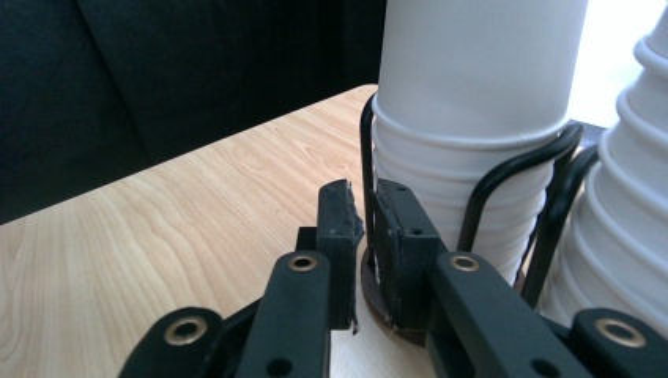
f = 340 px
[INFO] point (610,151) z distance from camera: 9.8 cm.
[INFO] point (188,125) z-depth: 111.1 cm.
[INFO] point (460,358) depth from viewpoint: 6.6 cm.
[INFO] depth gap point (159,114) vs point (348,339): 84.2 cm.
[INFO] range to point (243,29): 108.7 cm.
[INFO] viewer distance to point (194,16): 99.4 cm.
